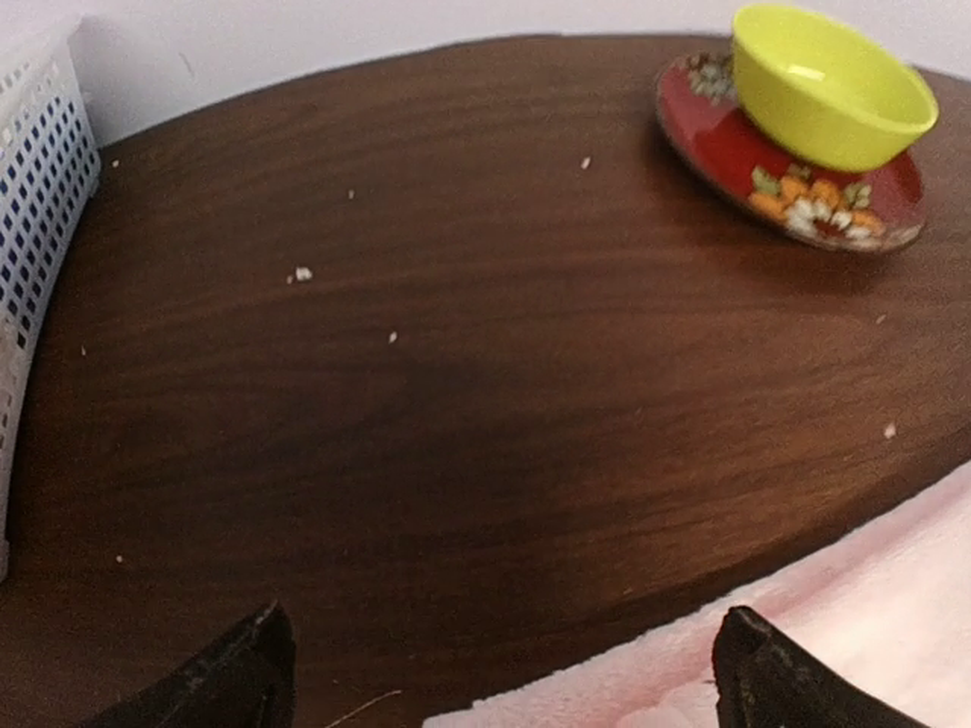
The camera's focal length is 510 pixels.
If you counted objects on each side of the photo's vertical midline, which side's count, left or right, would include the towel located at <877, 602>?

right

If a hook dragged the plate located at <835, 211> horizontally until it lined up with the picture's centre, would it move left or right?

left

